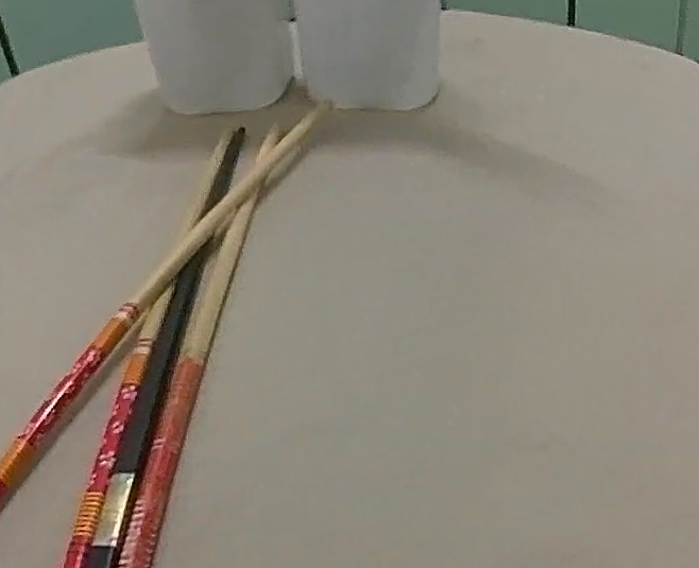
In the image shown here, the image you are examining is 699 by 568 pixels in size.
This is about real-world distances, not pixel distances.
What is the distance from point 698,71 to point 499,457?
1.108 ft

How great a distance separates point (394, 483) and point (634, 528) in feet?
0.182

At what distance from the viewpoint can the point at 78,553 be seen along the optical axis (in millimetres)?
124

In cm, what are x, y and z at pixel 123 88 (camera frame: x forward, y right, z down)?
(38.1, -13.6, -12.8)

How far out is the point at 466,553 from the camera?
0.125 meters

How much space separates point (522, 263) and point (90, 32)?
169.0cm

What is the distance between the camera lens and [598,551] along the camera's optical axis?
12.2cm

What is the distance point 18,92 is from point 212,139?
0.239 meters

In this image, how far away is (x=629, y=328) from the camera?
0.176 meters

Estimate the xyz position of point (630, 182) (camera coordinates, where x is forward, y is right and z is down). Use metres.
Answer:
(0.244, 0.112, -0.045)

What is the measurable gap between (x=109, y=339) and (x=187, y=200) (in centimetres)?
8.9

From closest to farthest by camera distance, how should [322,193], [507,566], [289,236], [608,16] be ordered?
[507,566]
[289,236]
[322,193]
[608,16]

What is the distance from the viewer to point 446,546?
0.126m

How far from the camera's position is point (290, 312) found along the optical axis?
7.50 inches

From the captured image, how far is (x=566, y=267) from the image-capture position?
0.201 metres

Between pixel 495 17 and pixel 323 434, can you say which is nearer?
pixel 323 434

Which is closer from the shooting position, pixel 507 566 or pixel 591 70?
pixel 507 566

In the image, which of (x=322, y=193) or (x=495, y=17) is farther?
(x=495, y=17)

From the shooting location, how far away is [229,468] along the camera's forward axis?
0.147 m

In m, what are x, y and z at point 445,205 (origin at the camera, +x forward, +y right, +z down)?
(0.233, 0.034, -0.029)

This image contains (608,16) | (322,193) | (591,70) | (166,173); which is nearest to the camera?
(322,193)

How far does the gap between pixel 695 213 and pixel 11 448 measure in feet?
0.798

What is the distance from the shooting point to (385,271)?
8.00 inches
